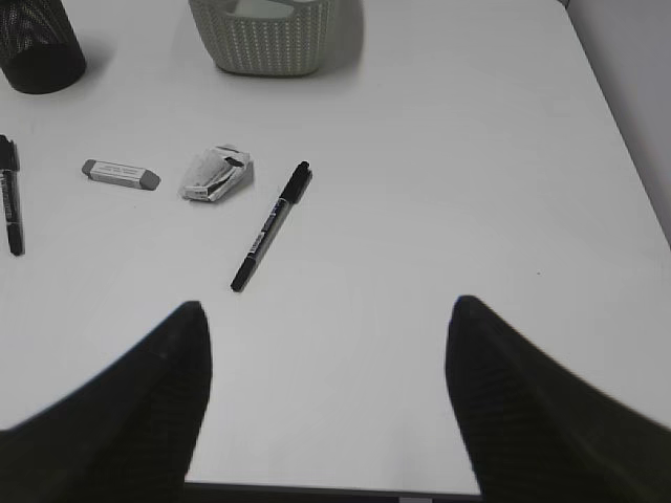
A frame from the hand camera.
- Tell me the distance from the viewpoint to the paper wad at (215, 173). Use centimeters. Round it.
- Around 44 centimeters.
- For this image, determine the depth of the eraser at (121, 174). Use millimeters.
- 448 millimeters, roughly.
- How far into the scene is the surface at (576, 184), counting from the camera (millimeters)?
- I'd say 463 millimeters.
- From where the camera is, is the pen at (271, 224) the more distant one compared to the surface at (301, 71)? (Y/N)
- N.
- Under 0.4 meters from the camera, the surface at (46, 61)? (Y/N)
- N.
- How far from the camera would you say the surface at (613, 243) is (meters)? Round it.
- The camera is 0.42 meters from the surface at (613, 243).
